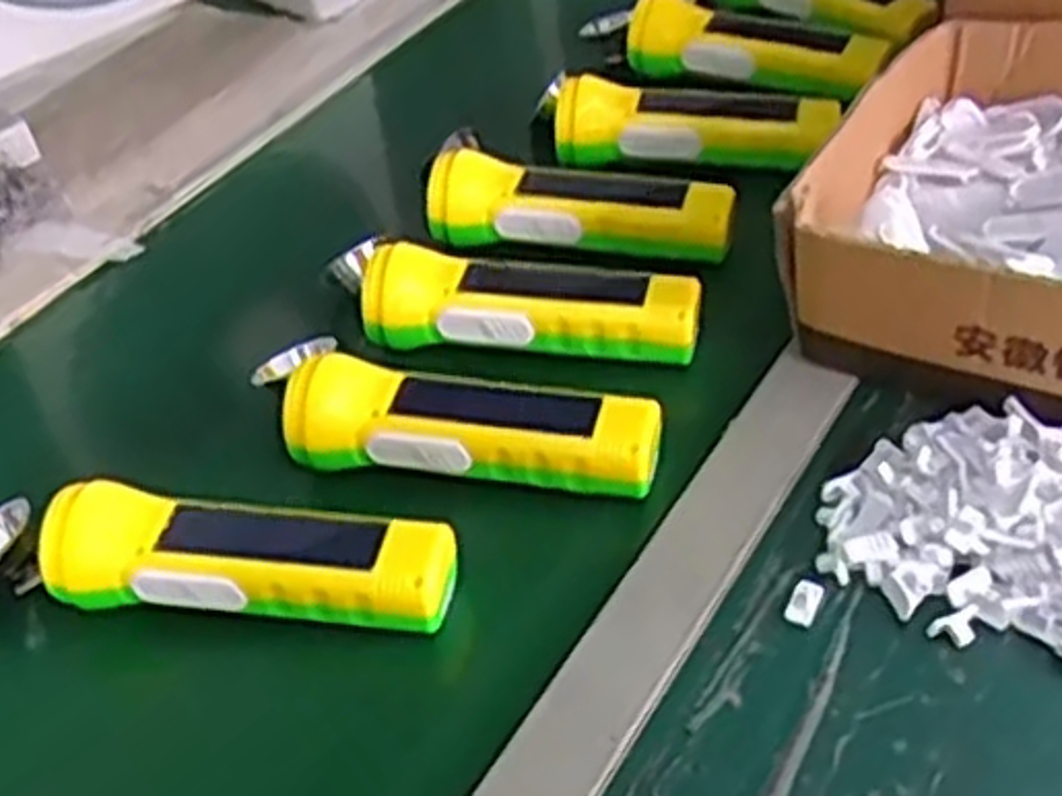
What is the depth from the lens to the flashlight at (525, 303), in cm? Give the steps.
Edge pixels: (356, 292), (699, 321)
Physical size parallel to the image plane ≈ 17.2 cm
Size in the image = √((699 − 356)² + (321 − 292)²) = 344 px
Focal length ≈ 1300 px
Depth = focal length × physical size ÷ size in the image = 1300 × 17.2 ÷ 344 = 65.0 cm
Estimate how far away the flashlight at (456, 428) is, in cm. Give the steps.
Edge pixels: (251, 381), (662, 420)
Physical size parallel to the image plane ≈ 18.6 cm
Size in the image = √((662 − 251)² + (420 − 381)²) = 413 px
Depth = focal length × physical size ÷ size in the image = 1300 × 18.6 ÷ 413 = 58.5 cm
